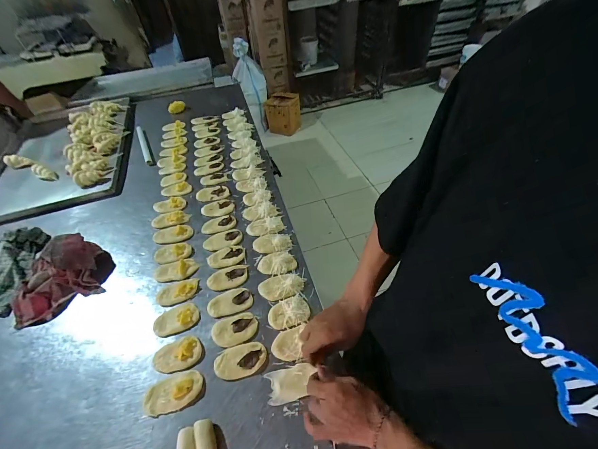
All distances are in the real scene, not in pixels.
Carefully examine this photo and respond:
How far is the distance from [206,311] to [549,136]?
0.71 metres

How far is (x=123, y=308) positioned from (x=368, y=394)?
54.6 centimetres

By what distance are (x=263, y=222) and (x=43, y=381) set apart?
54.5 cm

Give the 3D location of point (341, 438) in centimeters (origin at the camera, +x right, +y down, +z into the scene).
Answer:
(6.0, 30.6, 38.1)

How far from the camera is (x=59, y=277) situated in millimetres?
622

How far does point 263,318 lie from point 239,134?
0.73m

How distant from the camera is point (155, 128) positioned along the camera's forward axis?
1.16 metres

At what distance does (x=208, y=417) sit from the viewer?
0.45m

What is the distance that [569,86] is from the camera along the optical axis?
417 millimetres

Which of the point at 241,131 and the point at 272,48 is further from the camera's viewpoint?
the point at 272,48

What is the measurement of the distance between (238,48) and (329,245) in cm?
189.2

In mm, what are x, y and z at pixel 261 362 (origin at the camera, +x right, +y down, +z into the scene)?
(-70, 258, 498)

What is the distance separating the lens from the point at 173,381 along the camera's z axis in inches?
19.27

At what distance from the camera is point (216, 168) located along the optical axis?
35.61 inches

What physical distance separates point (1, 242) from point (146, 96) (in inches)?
36.55

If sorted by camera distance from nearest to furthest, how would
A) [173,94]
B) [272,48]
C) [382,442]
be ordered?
1. [382,442]
2. [173,94]
3. [272,48]

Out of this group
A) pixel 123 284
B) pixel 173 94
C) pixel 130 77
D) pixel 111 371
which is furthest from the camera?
pixel 130 77

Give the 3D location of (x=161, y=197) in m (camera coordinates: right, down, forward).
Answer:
(-0.433, -0.084, 0.837)

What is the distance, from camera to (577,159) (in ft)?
1.39

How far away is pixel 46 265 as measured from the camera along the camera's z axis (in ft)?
2.01

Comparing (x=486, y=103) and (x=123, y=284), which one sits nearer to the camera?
(x=486, y=103)

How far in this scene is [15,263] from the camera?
664 mm
